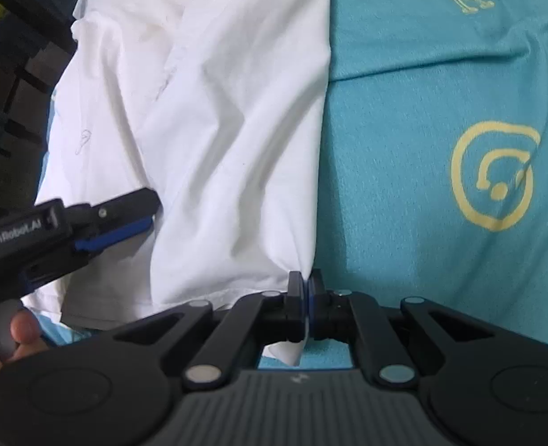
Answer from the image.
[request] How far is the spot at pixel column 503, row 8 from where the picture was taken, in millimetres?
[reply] Somewhere near 193 millimetres.
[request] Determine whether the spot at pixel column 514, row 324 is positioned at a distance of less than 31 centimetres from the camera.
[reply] yes
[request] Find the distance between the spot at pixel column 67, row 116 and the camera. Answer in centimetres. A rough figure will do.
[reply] Depth: 32 centimetres.
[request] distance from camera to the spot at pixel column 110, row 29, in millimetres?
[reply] Its depth is about 333 millimetres.
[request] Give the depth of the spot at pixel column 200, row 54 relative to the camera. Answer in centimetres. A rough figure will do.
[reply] 21 centimetres, roughly.
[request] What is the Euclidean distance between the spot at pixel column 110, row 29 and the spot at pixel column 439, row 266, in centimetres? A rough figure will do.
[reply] Around 44 centimetres.
